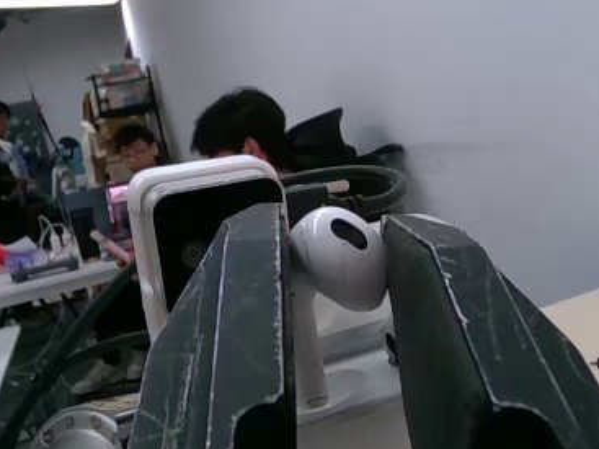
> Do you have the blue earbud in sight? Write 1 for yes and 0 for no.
0
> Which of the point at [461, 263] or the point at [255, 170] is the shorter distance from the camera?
point at [461, 263]
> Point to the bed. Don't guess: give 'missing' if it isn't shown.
missing
